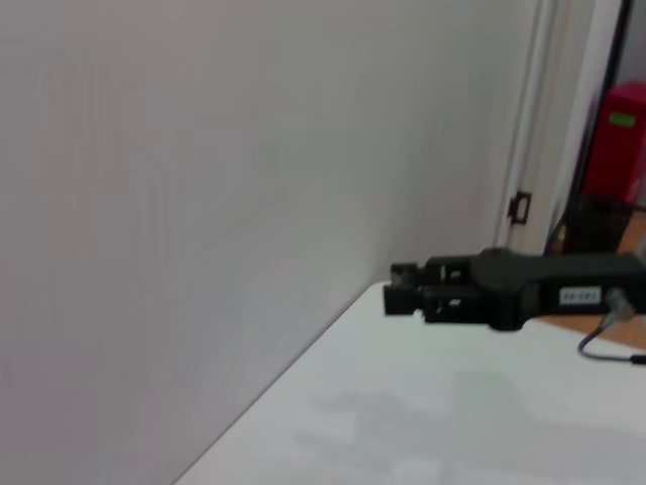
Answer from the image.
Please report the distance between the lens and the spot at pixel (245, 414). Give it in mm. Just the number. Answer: 532
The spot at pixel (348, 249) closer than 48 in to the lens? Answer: Yep.
